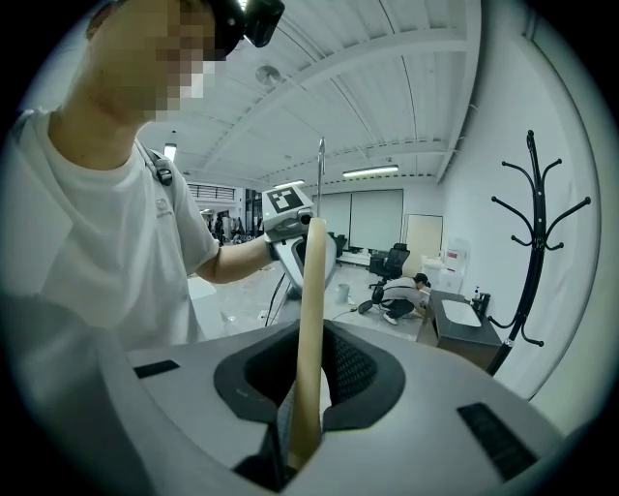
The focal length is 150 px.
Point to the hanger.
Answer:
(310, 329)

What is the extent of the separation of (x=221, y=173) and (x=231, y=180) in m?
0.475

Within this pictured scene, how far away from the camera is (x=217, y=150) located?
230.6cm

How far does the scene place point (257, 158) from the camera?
3.081 m

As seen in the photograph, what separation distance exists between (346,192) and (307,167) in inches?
83.07

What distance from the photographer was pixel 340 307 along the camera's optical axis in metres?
2.411

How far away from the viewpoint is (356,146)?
2.461m

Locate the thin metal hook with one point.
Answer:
(322,165)

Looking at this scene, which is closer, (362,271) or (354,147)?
(354,147)

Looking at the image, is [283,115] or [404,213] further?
[404,213]

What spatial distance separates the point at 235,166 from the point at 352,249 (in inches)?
182.21

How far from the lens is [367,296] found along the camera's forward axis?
2757 millimetres

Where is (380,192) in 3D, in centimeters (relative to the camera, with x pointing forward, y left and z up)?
(444.9, -232.0, 178.6)

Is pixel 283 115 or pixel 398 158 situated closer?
pixel 283 115

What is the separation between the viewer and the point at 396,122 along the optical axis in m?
1.593

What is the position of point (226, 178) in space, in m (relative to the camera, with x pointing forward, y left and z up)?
(4.167, 2.786, 2.208)

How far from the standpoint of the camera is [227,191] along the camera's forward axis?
5.535 m

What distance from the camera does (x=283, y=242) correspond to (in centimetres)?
24.1

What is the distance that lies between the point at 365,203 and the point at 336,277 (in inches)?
110.05
